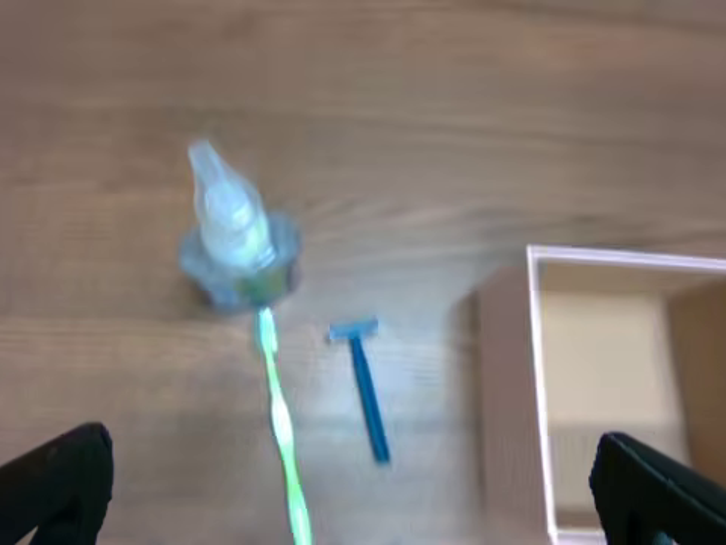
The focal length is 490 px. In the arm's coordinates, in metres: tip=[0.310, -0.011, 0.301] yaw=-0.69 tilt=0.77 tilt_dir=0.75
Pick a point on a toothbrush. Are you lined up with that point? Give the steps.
Toothbrush: at (265, 315)
Where the gripper would land, going straight down: (301, 434)
Gap right in the picture ~ -0.034 m
Gap up in the picture ~ 0.095 m
Picture right, in the arm's axes = (cos(yaw), sin(yaw)) = (cos(-0.69), sin(-0.69)) = (0.771, -0.637)
Picture up, in the arm's axes = (-sin(yaw), cos(yaw)) = (0.637, 0.771)
Move = gap right * picture right + gap up * picture up = -0.034 * (0.771, -0.637) + 0.095 * (0.637, 0.771) = (0.034, 0.095) m
Target = tip + move = (0.310, -0.011) + (0.034, 0.095) = (0.344, 0.084) m
Length of the move = sqrt(0.034**2 + 0.095**2) = 0.101 m
Lined up (within 0.02 m)? 0.101 >= 0.02, so no
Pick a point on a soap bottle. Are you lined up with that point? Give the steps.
Soap bottle: at (241, 247)
Where the gripper would land, going straight down: (301, 434)
Gap right in the picture ~ -0.046 m
Gap up in the picture ~ 0.110 m
Picture right, in the arm's axes = (cos(yaw), sin(yaw)) = (cos(-0.69), sin(-0.69)) = (0.771, -0.637)
Picture up, in the arm's axes = (-sin(yaw), cos(yaw)) = (0.637, 0.771)
Move = gap right * picture right + gap up * picture up = -0.046 * (0.771, -0.637) + 0.110 * (0.637, 0.771) = (0.035, 0.114) m
Target = tip + move = (0.310, -0.011) + (0.035, 0.114) = (0.345, 0.103) m
Length of the move = sqrt(0.035**2 + 0.114**2) = 0.119 m
Lined up (within 0.02 m)? 0.119 >= 0.02, so no
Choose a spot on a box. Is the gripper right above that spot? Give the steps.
Box: at (631, 339)
Where the gripper would land, going straight down: (301, 434)
Gap right in the picture ~ 0.296 m
Gap up in the picture ~ 0.085 m
Picture right, in the arm's axes = (cos(yaw), sin(yaw)) = (cos(-0.69), sin(-0.69)) = (0.771, -0.637)
Picture up, in the arm's axes = (-sin(yaw), cos(yaw)) = (0.637, 0.771)
Move = gap right * picture right + gap up * picture up = 0.296 * (0.771, -0.637) + 0.085 * (0.637, 0.771) = (0.282, -0.123) m
Target = tip + move = (0.310, -0.011) + (0.282, -0.123) = (0.592, -0.134) m
Length of the move = sqrt(0.282**2 + (-0.123)**2) = 0.308 m
Lined up (within 0.02 m)? 0.308 >= 0.02, so no
